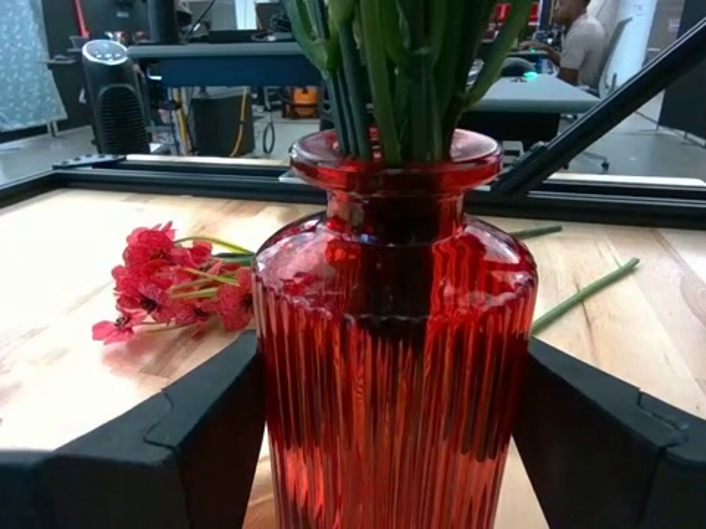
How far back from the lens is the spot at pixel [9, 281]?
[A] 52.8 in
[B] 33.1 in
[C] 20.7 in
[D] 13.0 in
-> [D]
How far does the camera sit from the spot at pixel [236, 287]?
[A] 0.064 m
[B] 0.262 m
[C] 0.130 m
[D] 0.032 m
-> [B]
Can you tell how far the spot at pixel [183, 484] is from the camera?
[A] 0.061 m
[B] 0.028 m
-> [A]
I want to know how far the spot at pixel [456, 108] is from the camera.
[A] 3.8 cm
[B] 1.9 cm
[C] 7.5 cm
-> [C]
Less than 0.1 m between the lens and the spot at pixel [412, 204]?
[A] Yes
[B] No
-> [A]
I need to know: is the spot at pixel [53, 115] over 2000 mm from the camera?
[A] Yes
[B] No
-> [A]
